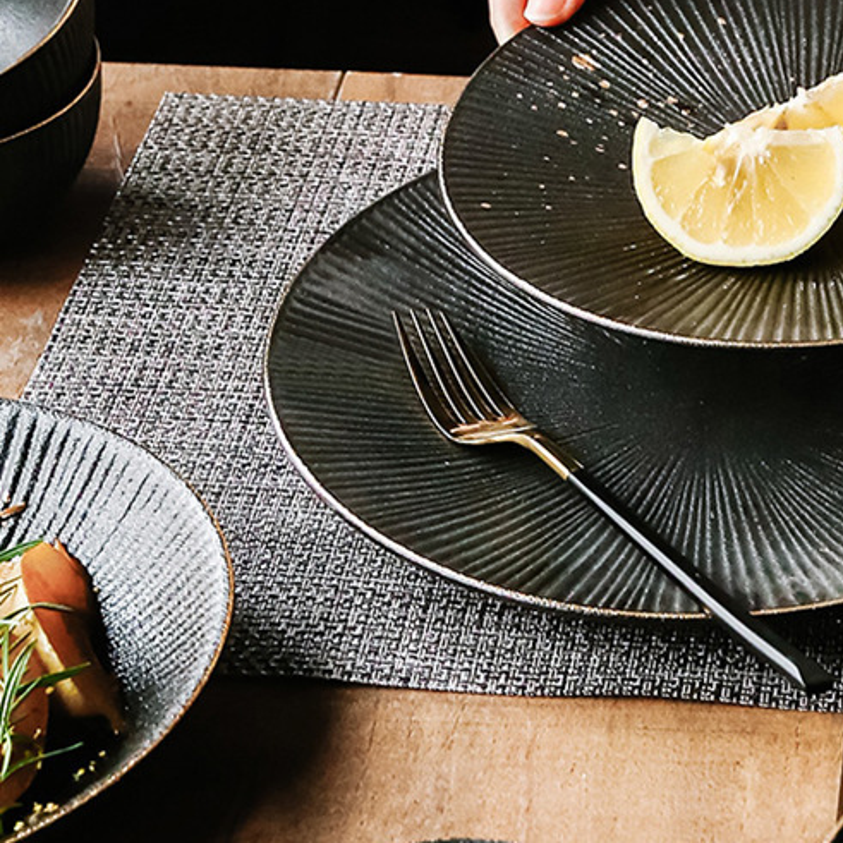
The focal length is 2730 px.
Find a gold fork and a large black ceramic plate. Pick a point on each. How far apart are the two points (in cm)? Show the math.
Gold fork: pixel (502, 423), depth ≈ 79.1 cm
Large black ceramic plate: pixel (692, 430), depth ≈ 79.6 cm
Offset across the image ≈ 5.5 cm
Depth offset = 79.6 − 79.1 = 0.5 cm
Total distance = √(offset across the image² + depth offset²) = √(5.5² + 0.5²) = 5.5 cm
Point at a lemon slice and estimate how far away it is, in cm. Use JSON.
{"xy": [742, 189], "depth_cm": 80.1}
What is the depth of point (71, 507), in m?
0.767
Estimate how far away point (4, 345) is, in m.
0.866
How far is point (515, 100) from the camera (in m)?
0.848
